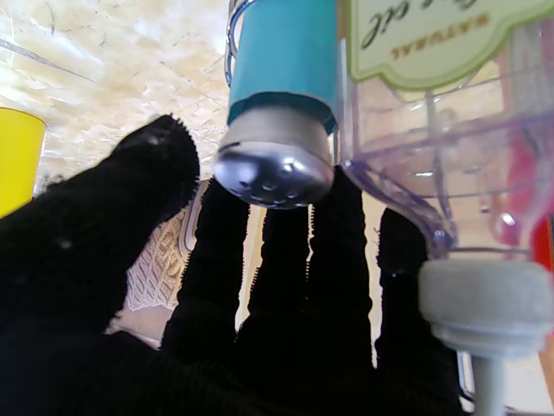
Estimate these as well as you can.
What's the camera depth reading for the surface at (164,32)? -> approximately 7 in
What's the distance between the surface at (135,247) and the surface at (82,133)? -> approximately 12 in
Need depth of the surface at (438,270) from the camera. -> approximately 3 in
